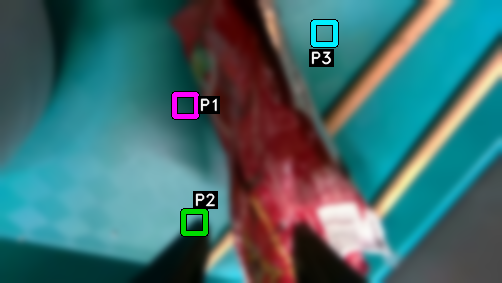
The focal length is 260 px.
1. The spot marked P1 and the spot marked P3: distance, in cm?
5.6 cm
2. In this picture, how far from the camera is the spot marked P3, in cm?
8.8 cm
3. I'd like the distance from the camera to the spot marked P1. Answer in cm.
9.5 cm
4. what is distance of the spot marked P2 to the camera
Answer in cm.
8.8 cm
